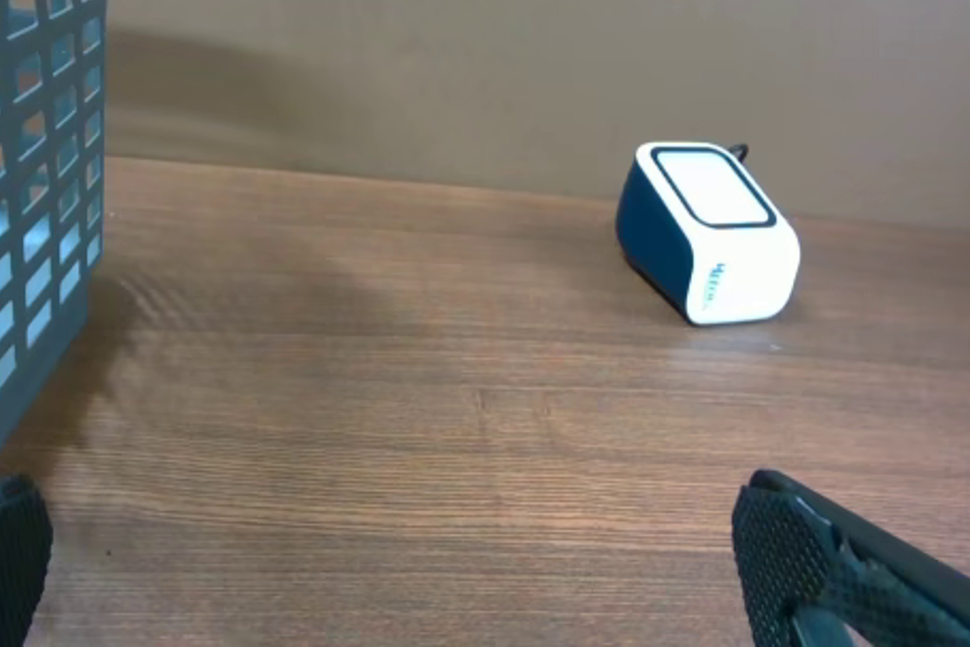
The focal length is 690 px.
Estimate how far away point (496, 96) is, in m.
0.591
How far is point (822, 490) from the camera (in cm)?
34.8
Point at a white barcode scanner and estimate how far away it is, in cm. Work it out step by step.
Pixel: (703, 230)
Endpoints: (617, 234), (794, 234)
Span in pixels = 794 - 617 = 177 px
Real span ≈ 12.0 cm
Depth = focal length · real span / span in pixels = 690 · 12.0 / 177 = 46.8 cm
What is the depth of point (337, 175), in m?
0.624
